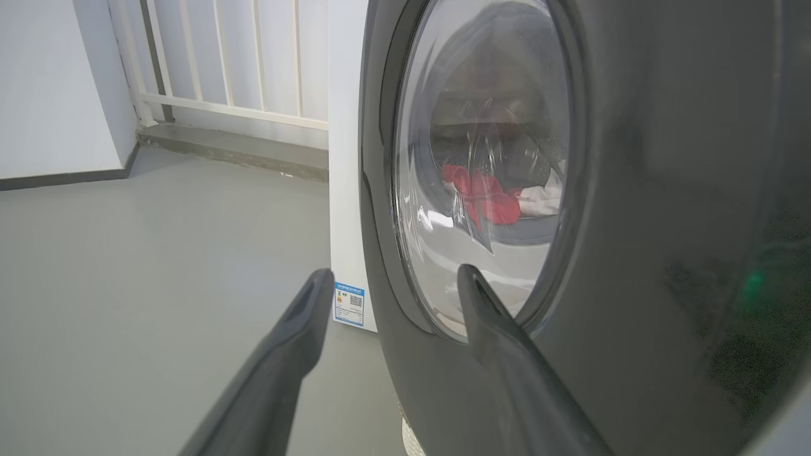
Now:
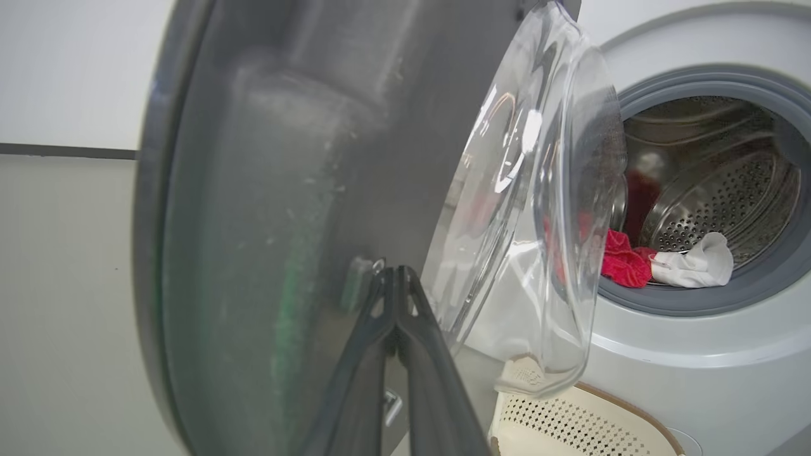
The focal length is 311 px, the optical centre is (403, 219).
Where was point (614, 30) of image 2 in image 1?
out of view
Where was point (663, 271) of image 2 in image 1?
[529, 205]
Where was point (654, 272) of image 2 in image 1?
[522, 207]
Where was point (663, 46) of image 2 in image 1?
out of view
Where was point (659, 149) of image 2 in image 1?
[516, 96]
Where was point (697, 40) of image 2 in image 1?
out of view
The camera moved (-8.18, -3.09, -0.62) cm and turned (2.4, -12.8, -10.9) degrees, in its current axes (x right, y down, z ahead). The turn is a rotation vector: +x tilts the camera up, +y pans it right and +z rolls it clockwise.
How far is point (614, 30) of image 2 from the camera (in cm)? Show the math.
In image 1: out of view, so can't triangulate
Depth ≈ 32.7 cm
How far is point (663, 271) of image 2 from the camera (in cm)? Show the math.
In image 1: (529, 205)
Lens distortion: too large to triangulate
Depth ≈ 46.0 cm
